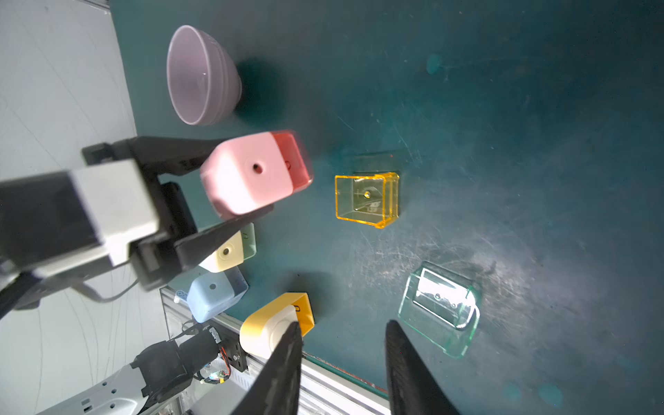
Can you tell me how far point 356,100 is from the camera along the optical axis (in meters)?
0.252

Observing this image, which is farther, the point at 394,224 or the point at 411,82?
the point at 394,224

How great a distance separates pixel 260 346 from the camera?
270mm

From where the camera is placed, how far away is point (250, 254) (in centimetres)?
38.8

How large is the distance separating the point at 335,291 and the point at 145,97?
638 millimetres

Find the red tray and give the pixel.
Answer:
[292,161]

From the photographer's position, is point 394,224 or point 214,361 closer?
point 394,224

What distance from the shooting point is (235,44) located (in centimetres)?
35.0

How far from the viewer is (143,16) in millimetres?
512

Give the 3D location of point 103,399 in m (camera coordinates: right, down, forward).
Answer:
(-0.345, 0.270, 0.343)

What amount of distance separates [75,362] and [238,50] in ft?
2.708

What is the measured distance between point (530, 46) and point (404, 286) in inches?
8.54

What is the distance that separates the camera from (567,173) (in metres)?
0.167

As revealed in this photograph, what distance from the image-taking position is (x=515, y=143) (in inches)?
7.14

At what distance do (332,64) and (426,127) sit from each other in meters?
0.128

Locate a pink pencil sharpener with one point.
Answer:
[248, 180]

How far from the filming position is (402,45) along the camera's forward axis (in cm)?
21.9

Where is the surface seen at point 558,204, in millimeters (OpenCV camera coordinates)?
(163, 1, 172)

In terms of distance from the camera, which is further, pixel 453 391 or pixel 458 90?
pixel 453 391
